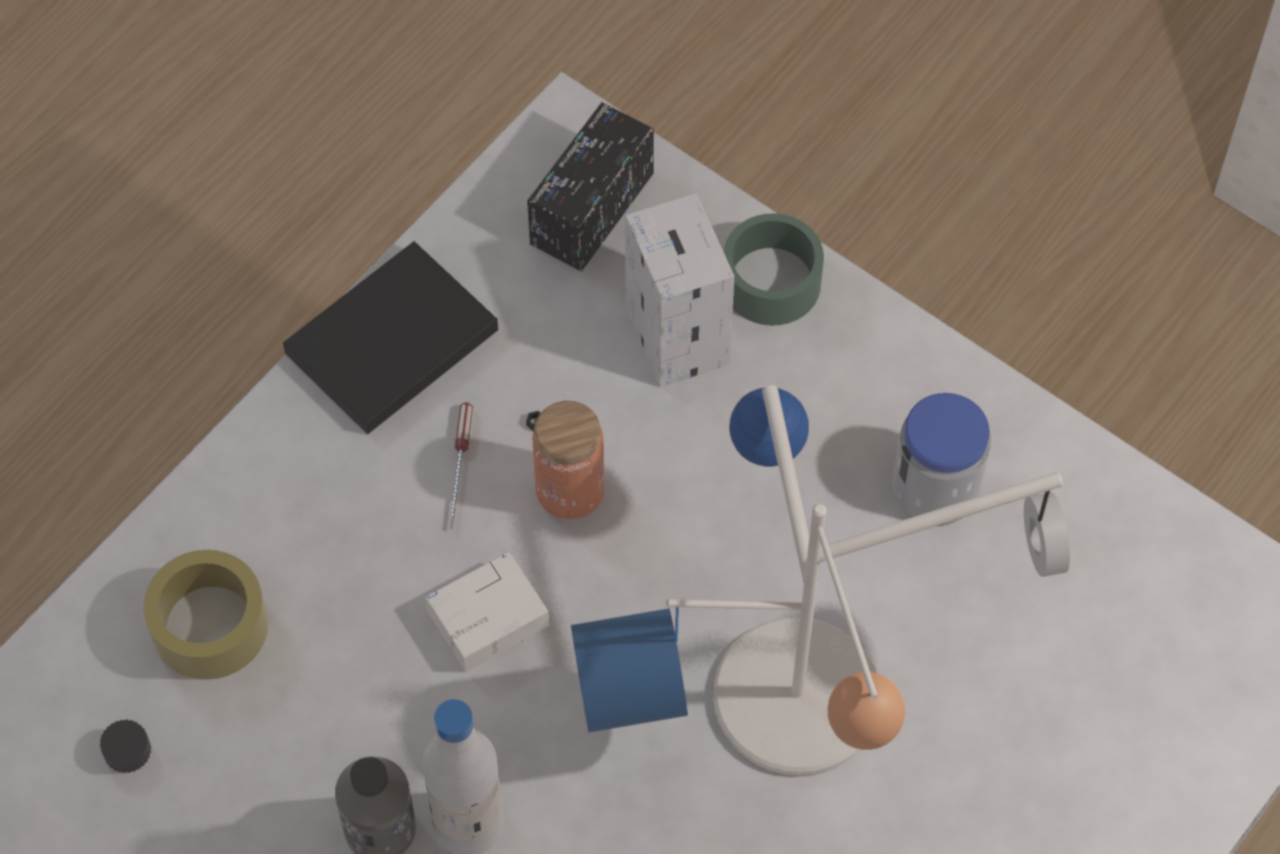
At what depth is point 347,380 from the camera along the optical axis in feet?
8.811

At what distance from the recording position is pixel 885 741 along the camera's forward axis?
2136mm

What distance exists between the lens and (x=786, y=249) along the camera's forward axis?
2.775m

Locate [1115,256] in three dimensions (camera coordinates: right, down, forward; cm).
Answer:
(59.4, -21.3, 370.1)

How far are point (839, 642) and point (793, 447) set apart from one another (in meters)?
0.221

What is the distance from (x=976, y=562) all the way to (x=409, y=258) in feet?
1.952

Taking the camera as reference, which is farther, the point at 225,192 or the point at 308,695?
the point at 225,192

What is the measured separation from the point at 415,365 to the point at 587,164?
246 millimetres

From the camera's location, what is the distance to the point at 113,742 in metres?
2.520

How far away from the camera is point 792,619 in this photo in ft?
8.472

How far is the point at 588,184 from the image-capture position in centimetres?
272.0

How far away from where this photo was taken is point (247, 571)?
2.566 meters

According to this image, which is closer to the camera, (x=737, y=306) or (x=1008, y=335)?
(x=737, y=306)

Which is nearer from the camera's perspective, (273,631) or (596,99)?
(273,631)

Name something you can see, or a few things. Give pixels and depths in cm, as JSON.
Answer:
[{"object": "jar", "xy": [568, 460], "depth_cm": 254.4}, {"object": "ball", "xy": [866, 713], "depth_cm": 212.2}]

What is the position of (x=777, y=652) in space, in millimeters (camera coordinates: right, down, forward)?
(119, 196, 2567)

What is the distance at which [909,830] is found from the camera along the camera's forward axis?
2.505 meters

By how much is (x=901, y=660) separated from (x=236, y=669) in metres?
0.578
